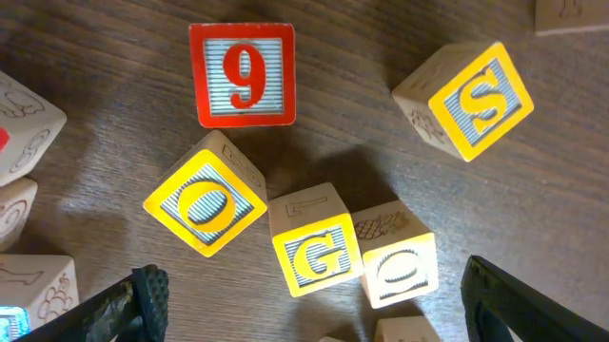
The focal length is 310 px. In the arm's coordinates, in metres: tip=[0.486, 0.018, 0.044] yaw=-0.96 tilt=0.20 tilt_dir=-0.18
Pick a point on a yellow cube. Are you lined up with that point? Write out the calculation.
Yellow cube: pixel (311, 224)
Where the gripper would land: (294, 244)
Gap right in the image ~ 0.006 m
Gap up in the image ~ 0.008 m
Image right, in the arm's axes = (cos(yaw), sin(yaw)) = (cos(-0.96), sin(-0.96)) = (0.574, -0.819)
Image up, in the arm's axes = (-sin(yaw), cos(yaw)) = (0.819, 0.574)
Move = gap right * image right + gap up * image up = 0.006 * (0.574, -0.819) + 0.008 * (0.819, 0.574) = (0.010, 0.000) m
Goal = tip + move = (0.486, 0.018) + (0.010, 0.000) = (0.496, 0.018) m
Length of the move = sqrt(0.010**2 + 0.000**2) = 0.010 m
Lined up (within 0.02 m)? 0.010 < 0.02, so yes
